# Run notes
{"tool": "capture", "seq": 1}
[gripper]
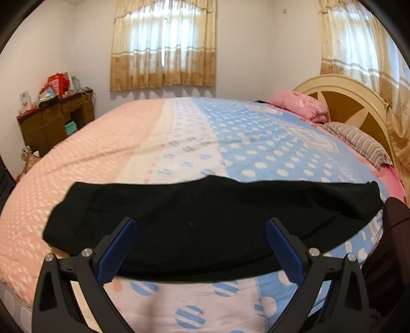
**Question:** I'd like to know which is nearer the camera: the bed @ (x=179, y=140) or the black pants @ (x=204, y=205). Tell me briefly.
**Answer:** Pretty sure it's the black pants.

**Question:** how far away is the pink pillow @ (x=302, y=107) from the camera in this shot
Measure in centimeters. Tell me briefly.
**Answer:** The depth is 99.4cm.

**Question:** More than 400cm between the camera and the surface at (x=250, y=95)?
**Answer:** No.

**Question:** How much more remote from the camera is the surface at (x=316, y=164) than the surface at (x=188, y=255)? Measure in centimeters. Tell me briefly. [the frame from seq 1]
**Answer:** Around 22.7cm deeper.

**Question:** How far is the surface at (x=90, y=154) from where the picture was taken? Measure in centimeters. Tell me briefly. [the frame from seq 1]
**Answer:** Estimated at 33.5cm.

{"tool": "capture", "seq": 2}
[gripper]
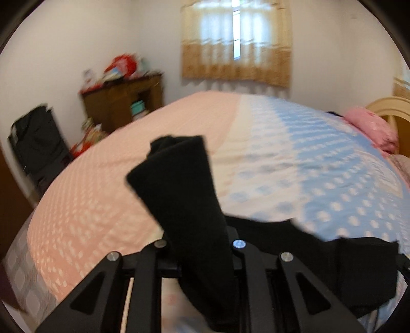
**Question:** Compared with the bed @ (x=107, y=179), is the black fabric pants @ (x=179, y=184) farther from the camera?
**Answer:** No.

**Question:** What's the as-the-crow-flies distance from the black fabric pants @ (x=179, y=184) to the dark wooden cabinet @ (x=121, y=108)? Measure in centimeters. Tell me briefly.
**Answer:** About 178.3cm.

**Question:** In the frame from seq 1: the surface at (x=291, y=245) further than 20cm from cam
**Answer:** No.

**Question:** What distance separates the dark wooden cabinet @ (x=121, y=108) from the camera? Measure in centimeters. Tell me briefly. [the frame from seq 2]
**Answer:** Somewhere near 145.2cm.

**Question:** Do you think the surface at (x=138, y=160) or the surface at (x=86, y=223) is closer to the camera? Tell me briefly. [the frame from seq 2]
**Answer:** Looks like the surface at (x=86, y=223).

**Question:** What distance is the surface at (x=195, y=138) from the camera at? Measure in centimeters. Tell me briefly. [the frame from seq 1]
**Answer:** 45.9cm or so.

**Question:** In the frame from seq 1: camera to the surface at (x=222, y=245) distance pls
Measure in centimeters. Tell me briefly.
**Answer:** That's 16.7cm.

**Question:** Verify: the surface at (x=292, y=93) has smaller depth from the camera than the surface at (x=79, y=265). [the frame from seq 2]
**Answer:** No.

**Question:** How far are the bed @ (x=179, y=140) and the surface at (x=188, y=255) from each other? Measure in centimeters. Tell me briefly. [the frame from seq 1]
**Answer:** Straight line: 34.1cm.

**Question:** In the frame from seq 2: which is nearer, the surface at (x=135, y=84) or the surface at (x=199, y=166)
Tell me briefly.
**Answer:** The surface at (x=199, y=166) is nearer the lens.

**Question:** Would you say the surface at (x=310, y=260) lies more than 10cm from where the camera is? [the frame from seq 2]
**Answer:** Yes.

